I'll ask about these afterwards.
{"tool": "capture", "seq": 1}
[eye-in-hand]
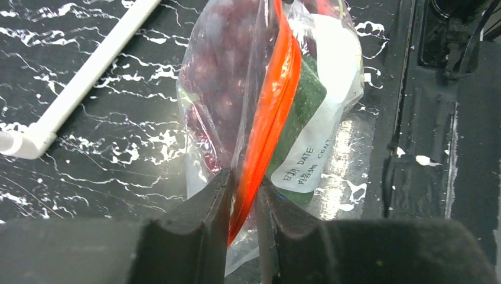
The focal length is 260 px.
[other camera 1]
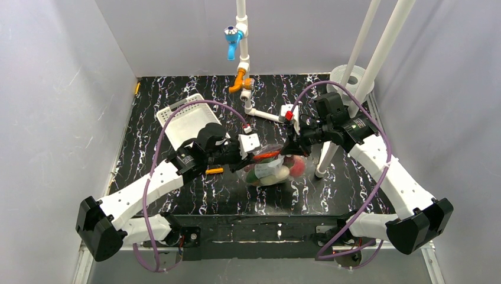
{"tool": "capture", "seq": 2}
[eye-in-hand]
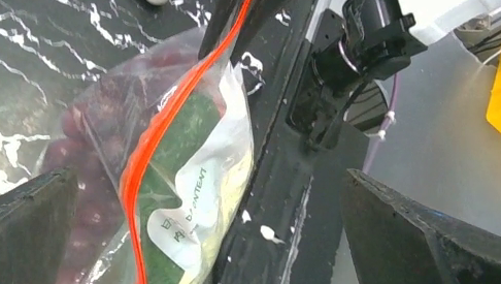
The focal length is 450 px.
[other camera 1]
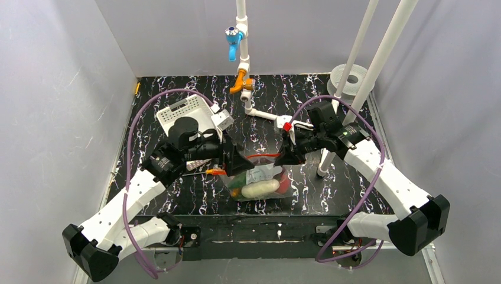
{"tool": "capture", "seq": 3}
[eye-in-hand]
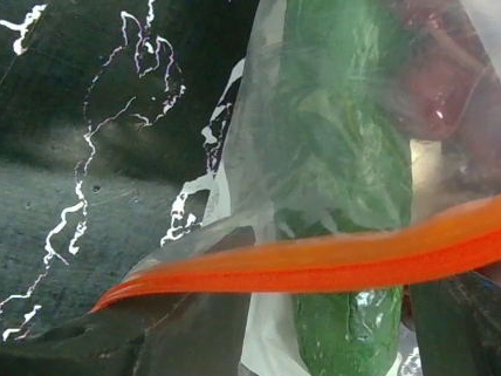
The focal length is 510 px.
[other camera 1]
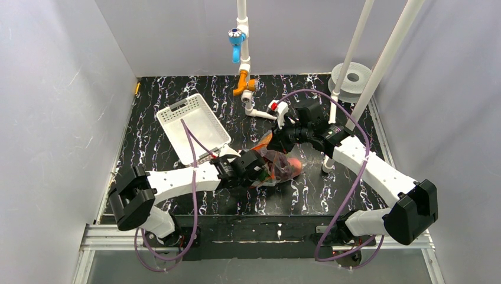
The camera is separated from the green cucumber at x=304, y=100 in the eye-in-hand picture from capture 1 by 116mm.
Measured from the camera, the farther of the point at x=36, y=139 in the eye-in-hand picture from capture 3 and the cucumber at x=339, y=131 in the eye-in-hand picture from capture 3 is the point at x=36, y=139 in the eye-in-hand picture from capture 3.
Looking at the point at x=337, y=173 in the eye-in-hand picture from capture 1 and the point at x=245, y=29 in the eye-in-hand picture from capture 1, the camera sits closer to the point at x=245, y=29 in the eye-in-hand picture from capture 1.
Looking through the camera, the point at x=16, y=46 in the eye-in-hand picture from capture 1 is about 427mm away.
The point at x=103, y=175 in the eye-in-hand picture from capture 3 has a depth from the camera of 187mm.
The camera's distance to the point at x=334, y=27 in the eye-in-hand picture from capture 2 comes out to 612mm.
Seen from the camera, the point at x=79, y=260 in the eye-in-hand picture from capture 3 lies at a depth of 200mm.
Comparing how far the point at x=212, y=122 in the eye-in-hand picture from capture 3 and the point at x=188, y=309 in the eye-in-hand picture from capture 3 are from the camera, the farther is the point at x=212, y=122 in the eye-in-hand picture from capture 3.
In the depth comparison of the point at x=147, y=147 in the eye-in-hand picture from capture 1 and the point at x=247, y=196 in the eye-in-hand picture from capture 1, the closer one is the point at x=247, y=196 in the eye-in-hand picture from capture 1.
